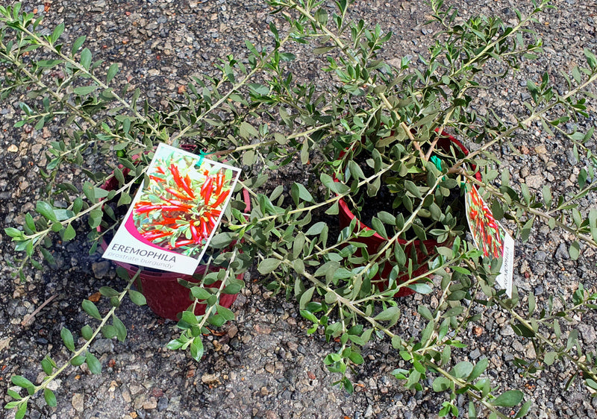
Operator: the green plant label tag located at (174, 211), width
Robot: roughly 7.2 centimetres
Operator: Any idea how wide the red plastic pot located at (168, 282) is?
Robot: 14.3 centimetres
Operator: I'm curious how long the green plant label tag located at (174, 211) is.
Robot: Estimated 10.9 centimetres.
